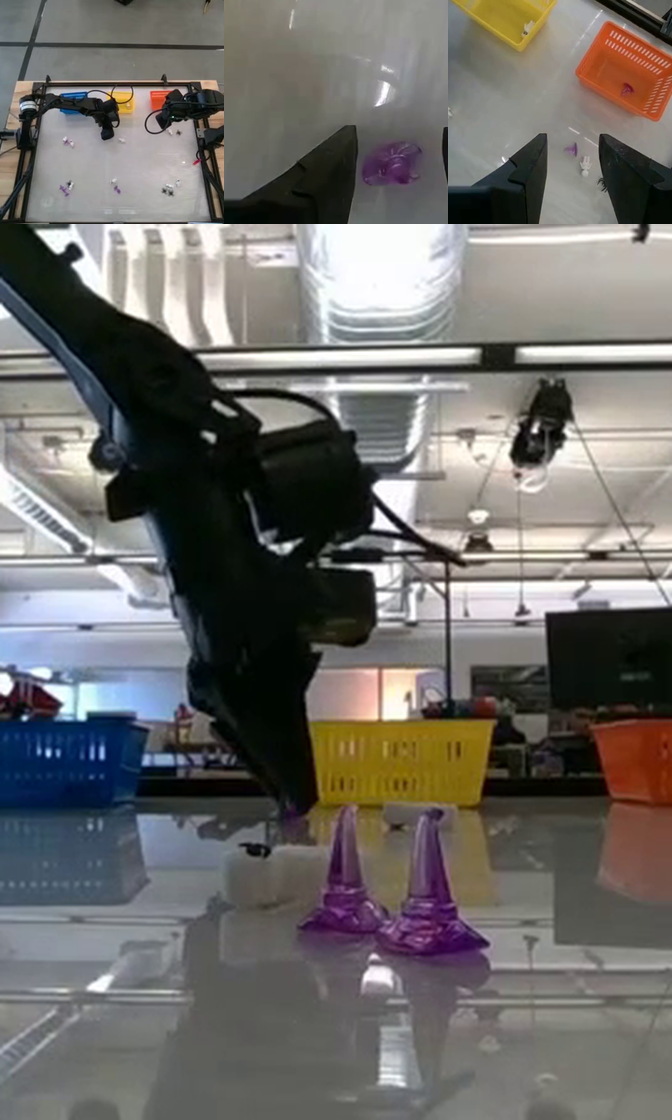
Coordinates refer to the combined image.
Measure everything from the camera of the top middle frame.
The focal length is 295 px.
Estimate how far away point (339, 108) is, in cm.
10.9
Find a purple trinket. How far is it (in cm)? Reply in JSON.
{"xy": [390, 166], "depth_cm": 11.1}
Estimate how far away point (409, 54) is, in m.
0.114
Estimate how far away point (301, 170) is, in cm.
7.0
